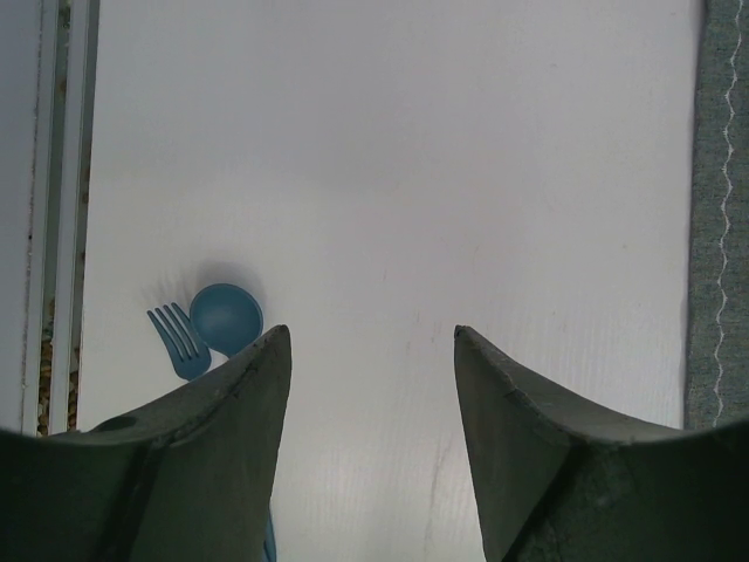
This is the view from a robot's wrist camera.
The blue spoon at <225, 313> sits 5.5 in from the gripper's fingertips.
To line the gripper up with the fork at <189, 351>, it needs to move 4.4 in to the left.
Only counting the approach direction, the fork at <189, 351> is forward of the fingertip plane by 2.4 in.
